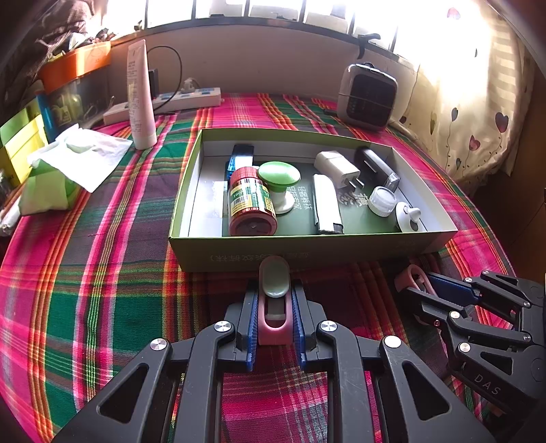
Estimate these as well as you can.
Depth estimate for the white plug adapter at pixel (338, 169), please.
About 19.5 cm.
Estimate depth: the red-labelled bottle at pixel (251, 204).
About 13.0 cm.
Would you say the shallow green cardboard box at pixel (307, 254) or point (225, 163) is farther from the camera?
Point (225, 163).
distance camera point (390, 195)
About 18.7 cm.
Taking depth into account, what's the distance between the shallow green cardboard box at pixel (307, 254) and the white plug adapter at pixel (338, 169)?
About 11.0 cm.
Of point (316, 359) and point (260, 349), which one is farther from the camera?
Point (260, 349).
